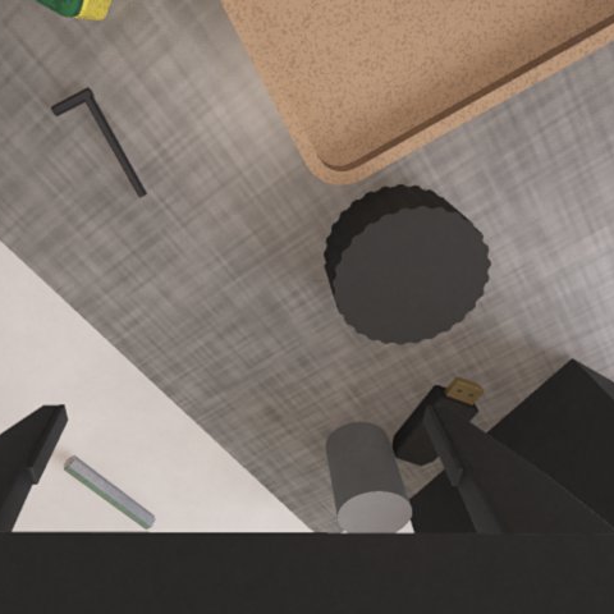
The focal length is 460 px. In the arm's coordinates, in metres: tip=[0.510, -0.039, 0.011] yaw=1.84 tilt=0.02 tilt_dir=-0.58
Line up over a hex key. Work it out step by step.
Hex key: at (105, 129)
Going straight down, the gripper lands at: (248, 297)
Gap right in the image ≈ -0.048 m
Gap up in the image ≈ 0.065 m
Image right, in the arm's axes = (cos(yaw), sin(yaw)) = (cos(1.84), sin(1.84)) = (-0.266, 0.964)
Image up, in the arm's axes = (-sin(yaw), cos(yaw)) = (-0.964, -0.266)
Move = gap right × image right + gap up × image up = -0.048 × (-0.266, 0.964) + 0.065 × (-0.964, -0.266) = (-0.050, -0.064) m
Goal = tip + move = (0.510, -0.039) + (-0.050, -0.064) = (0.460, -0.103) m
Distance to move = √((-0.050)² + (-0.064)²) = 0.081 m
Lined up before the move (within 0.02 m)? 0.081 ≥ 0.02, so no
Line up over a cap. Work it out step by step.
Cap: at (404, 265)
Going straight down, the gripper lands at: (248, 297)
Gap right in the image ≈ 0.052 m
Gap up in the image ≈ 0.027 m
Image right, in the arm's axes = (cos(yaw), sin(yaw)) = (cos(1.84), sin(1.84)) = (-0.266, 0.964)
Image up, in the arm's axes = (-sin(yaw), cos(yaw)) = (-0.964, -0.266)
Move = gap right × image right + gap up × image up = 0.052 × (-0.266, 0.964) + 0.027 × (-0.964, -0.266) = (-0.040, 0.043) m
Goal = tip + move = (0.510, -0.039) + (-0.040, 0.043) = (0.470, 0.004) m
Distance to move = √((-0.040)² + 0.043²) = 0.059 m
Lined up before the move (within 0.02 m)? 0.059 ≥ 0.02, so no
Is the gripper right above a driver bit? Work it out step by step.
Driver bit: at (109, 491)
Going straight down, the gripper lands at: (248, 297)
Gap right in the image ≈ -0.072 m
Gap up in the image ≈ -0.115 m
Image right, in the arm's axes = (cos(yaw), sin(yaw)) = (cos(1.84), sin(1.84)) = (-0.266, 0.964)
Image up, in the arm's axes = (-sin(yaw), cos(yaw)) = (-0.964, -0.266)
Move = gap right × image right + gap up × image up = -0.072 × (-0.266, 0.964) + (-0.115) × (-0.964, -0.266) = (0.130, -0.039) m
Goal = tip + move = (0.510, -0.039) + (0.130, -0.039) = (0.640, -0.078) m
Distance to move = √(0.130² + (-0.039)²) = 0.136 m
Lined up (within 0.02 m)? 0.136 ≥ 0.02, so no
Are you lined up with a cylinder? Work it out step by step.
Cylinder: at (366, 480)
Going straight down, the gripper lands at: (248, 297)
Gap right in the image ≈ 0.051 m
Gap up in the image ≈ -0.068 m
Image right, in the arm's axes = (cos(yaw), sin(yaw)) = (cos(1.84), sin(1.84)) = (-0.266, 0.964)
Image up, in the arm's axes = (-sin(yaw), cos(yaw)) = (-0.964, -0.266)
Move = gap right × image right + gap up × image up = 0.051 × (-0.266, 0.964) + (-0.068) × (-0.964, -0.266) = (0.052, 0.067) m
Goal = tip + move = (0.510, -0.039) + (0.052, 0.067) = (0.562, 0.028) m
Distance to move = √(0.052² + 0.067²) = 0.085 m
Lined up (within 0.02 m)? 0.085 ≥ 0.02, so no
